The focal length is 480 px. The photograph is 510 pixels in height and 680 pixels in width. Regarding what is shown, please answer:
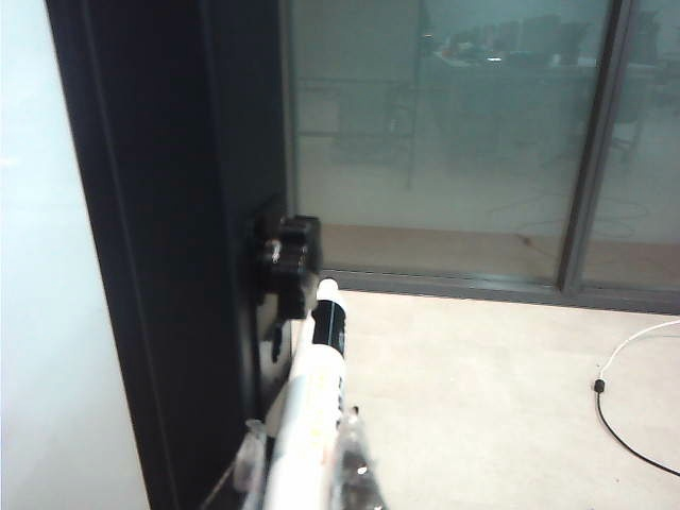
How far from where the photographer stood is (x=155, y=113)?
74mm

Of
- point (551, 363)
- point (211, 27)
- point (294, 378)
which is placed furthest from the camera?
point (551, 363)

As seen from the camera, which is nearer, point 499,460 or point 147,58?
point 147,58

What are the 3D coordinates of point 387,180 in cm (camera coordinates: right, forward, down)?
(14.6, 171.7, -26.1)

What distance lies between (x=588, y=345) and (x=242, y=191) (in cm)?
175.6

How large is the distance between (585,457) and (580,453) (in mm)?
14

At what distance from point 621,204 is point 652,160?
0.546 ft

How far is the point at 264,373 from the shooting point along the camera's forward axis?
10.8cm

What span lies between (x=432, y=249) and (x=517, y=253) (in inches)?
12.13

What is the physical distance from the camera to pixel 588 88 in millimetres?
1524

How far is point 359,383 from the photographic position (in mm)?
1405

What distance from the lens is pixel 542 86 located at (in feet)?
5.043

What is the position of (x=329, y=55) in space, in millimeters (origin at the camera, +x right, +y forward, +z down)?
(-52, 1560, -637)

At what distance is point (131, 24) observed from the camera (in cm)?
6.8

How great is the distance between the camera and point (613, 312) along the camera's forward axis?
5.907 ft

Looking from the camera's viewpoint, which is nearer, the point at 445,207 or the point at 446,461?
the point at 446,461

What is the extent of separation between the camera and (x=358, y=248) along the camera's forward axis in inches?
72.44
